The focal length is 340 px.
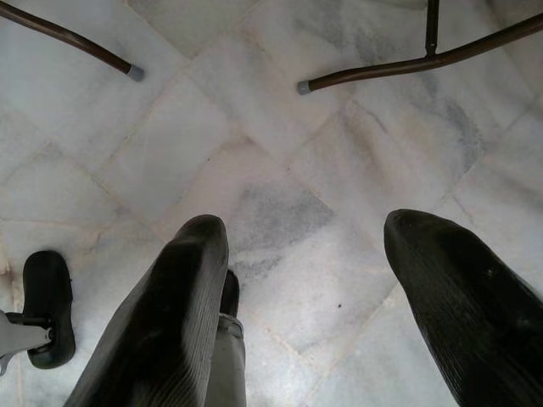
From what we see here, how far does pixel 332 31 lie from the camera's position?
0.707 metres

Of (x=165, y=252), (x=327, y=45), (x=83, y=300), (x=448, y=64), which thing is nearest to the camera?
(x=165, y=252)

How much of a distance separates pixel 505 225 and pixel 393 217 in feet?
2.501

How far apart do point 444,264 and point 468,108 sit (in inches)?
31.31

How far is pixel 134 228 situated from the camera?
2.056 ft

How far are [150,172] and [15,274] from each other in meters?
0.293

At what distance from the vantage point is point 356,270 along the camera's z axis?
0.661 meters

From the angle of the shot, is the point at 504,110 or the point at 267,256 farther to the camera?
the point at 504,110

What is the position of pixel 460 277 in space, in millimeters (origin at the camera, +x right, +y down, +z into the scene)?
(35, 14, 64)

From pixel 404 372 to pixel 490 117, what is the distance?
0.562m

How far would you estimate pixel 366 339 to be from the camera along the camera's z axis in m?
0.648

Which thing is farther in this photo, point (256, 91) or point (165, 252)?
point (256, 91)

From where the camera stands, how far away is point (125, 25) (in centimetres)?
66.0

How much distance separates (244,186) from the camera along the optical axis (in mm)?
655

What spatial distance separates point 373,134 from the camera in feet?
2.280

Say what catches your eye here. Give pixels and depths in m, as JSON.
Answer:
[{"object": "floor", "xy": [280, 153], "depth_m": 0.669}]

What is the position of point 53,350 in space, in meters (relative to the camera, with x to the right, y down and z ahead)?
(-0.365, 0.247, 0.564)

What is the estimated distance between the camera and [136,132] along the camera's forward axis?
64.4 cm
